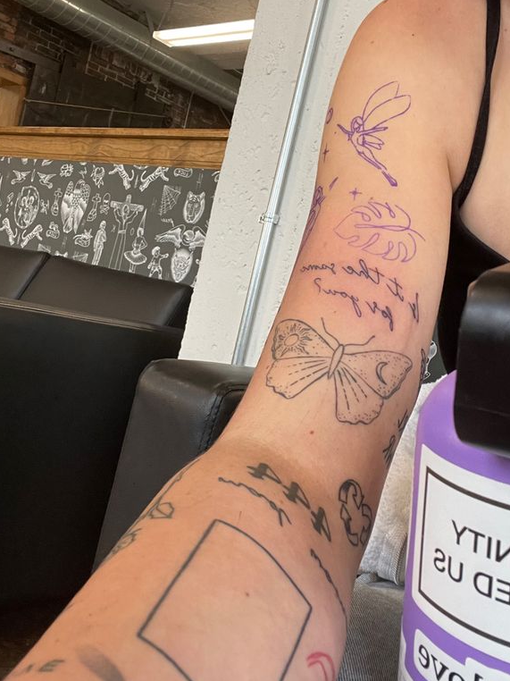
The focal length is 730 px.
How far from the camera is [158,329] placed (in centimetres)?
177

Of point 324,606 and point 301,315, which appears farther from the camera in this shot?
point 301,315

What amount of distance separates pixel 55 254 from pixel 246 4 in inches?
185

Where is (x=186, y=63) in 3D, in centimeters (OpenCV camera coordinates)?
(-84, -337, 885)

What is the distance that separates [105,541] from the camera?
89 centimetres

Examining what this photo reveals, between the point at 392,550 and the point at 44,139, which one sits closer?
the point at 392,550

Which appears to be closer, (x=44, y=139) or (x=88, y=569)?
(x=88, y=569)

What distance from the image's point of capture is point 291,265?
150cm

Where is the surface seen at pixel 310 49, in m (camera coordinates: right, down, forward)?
(0.12, -0.61, 1.52)

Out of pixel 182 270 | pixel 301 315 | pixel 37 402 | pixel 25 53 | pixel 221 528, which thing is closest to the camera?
pixel 221 528

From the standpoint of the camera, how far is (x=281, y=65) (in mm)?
1605

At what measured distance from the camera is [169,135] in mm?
3249

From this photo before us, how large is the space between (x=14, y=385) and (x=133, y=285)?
47.9 inches

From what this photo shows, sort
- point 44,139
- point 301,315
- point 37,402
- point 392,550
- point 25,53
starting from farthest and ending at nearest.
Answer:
point 25,53
point 44,139
point 37,402
point 392,550
point 301,315

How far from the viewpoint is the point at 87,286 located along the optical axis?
2.83 meters

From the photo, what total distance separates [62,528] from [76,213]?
2477 millimetres

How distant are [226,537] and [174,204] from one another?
2944 mm

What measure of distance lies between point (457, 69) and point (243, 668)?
545 millimetres

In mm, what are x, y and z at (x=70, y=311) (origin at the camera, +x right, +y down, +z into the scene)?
(-402, -63, 1594)

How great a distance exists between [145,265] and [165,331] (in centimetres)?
161

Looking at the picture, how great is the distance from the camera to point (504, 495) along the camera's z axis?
27 cm

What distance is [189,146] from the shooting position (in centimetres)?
313

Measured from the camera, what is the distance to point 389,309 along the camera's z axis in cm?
55
